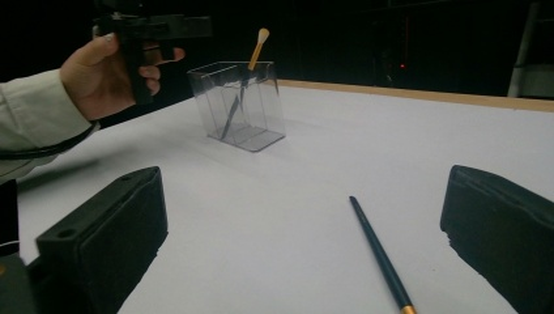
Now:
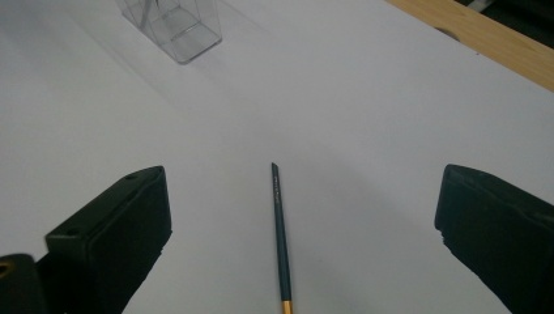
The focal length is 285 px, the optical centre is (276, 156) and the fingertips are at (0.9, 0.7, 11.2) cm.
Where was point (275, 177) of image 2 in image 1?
[355, 205]
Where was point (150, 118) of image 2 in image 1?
[231, 185]
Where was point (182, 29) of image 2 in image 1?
[252, 135]
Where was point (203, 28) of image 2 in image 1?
[269, 132]
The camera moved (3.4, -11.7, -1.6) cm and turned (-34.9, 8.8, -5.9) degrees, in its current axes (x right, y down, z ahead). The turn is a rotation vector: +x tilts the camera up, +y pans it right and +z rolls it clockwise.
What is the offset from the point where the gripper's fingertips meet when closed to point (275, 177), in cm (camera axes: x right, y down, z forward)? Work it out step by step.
In image 1: (355, 205)
Lens distortion: small
With the camera's turn undone = (355, 205) rotated by (34.9, -8.8, 5.9) degrees = (316, 30)
Shift in y = 30 - 177 = -147 px
Pixels from centre = 30 - 156 = -126 px
Depth = (focal length * move down - pixels from centre * move ahead) / shift = (285 * (-11.7) - (-126) * (-1.6)) / (-147) = (-3334.5 - 201.6) / (-147) = -3536.1 / (-147) = 24.1 cm
Right of the camera = (x - centre x) * depth / focal length = (275 - 276) * 24.1 / 285 = -0.1 cm
Down from the camera = (y - centre y) * depth / focal length = (177 - 156) * 24.1 / 285 = 1.8 cm
Offset = (right, down, depth) - fingertips = (-0.1, 1.8, 24.1) - (0.9, 0.7, 11.2) = (-1.0, 1.1, 12.9) cm
Is that point where the fingertips would close? no
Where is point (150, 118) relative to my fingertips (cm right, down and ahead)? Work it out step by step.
In image 1: (231, 185)
Lens distortion: small
With the camera's turn undone = (231, 185) rotated by (34.9, -8.8, 5.9) degrees = (180, -14)
Shift in y = -14 - 118 = -132 px
Pixels from centre = -14 - 156 = -170 px
Depth = (focal length * move down - pixels from centre * move ahead) / shift = (285 * (-11.7) - (-170) * (-1.6)) / (-132) = (-3334.5 - 272) / (-132) = -3606.5 / (-132) = 27.3 cm
Right of the camera = (x - centre x) * depth / focal length = (150 - 276) * 27.3 / 285 = -12.1 cm
Down from the camera = (y - centre y) * depth / focal length = (118 - 156) * 27.3 / 285 = -3.6 cm
Offset = (right, down, depth) - fingertips = (-12.1, -3.6, 27.3) - (0.9, 0.7, 11.2) = (-13.0, -4.3, 16.1) cm
Is that point where the fingertips would close? no
